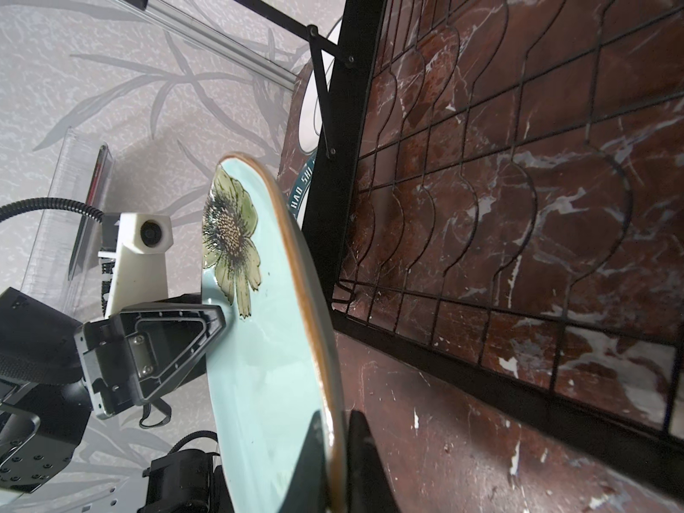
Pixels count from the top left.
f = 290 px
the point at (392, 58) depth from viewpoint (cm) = 34.8
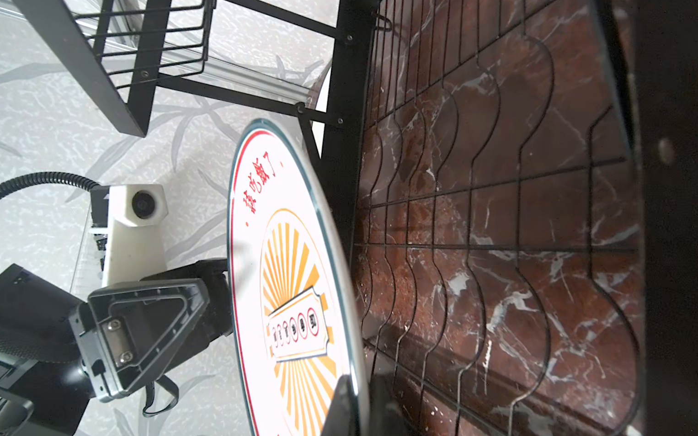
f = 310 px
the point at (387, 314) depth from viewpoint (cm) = 32.0
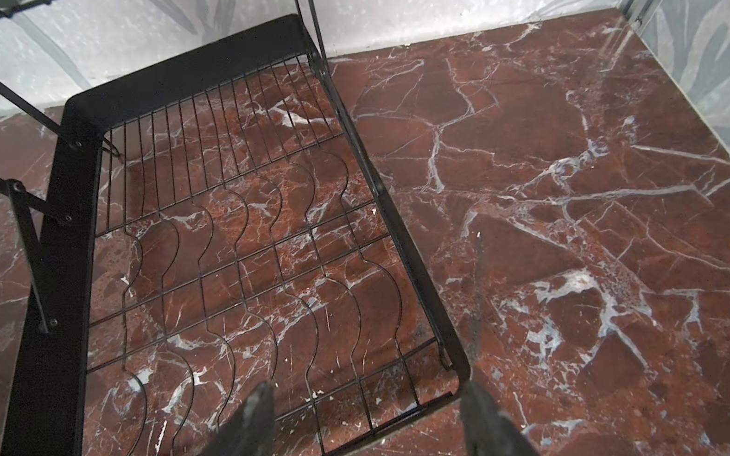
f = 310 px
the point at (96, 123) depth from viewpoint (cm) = 38.1
